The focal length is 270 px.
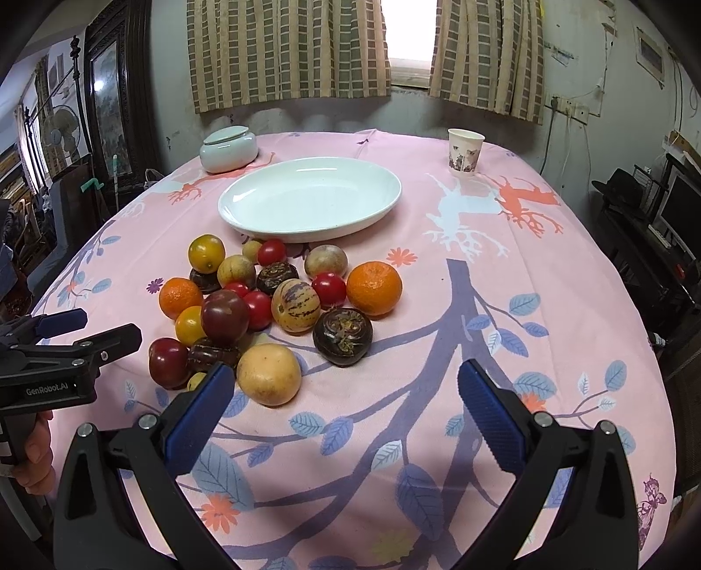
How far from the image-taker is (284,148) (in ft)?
1.871

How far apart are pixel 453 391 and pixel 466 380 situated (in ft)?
0.299

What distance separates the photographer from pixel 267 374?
0.163m

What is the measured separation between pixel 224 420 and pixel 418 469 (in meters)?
0.137

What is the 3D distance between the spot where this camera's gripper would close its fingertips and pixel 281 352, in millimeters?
67

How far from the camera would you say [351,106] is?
0.960 meters

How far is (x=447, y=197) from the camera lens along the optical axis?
0.383m

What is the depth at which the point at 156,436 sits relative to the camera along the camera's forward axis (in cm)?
5.5

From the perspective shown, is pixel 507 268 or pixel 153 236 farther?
pixel 153 236

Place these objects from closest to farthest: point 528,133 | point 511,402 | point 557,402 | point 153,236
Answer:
point 511,402 → point 557,402 → point 153,236 → point 528,133

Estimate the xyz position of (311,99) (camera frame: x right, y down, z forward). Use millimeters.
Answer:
(-154, -813, 959)

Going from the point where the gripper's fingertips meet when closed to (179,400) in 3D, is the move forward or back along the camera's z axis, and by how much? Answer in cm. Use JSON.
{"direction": "back", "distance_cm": 5.7}

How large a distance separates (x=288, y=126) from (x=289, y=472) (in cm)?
127.8

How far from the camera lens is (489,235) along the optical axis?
309 millimetres

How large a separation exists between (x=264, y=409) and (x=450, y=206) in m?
0.350

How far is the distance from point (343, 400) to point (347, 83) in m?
1.066

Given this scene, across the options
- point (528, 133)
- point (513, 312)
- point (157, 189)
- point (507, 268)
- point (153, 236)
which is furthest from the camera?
point (528, 133)

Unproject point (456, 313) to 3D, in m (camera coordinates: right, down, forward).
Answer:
(0.099, 0.024, 0.230)

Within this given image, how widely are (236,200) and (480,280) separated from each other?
0.346 meters

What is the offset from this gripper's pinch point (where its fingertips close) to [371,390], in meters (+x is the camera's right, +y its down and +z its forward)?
(0.016, 0.038, 0.054)

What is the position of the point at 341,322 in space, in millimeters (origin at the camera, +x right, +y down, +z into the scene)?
(-4, 27, 199)

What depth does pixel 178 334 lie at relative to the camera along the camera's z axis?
0.633ft

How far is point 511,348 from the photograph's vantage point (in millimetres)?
197

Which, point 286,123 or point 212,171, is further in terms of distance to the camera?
point 286,123

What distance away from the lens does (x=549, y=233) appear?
300 mm

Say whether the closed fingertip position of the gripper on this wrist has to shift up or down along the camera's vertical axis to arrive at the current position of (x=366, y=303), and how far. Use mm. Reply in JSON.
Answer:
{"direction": "up", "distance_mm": 23}

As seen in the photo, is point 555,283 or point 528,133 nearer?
point 555,283
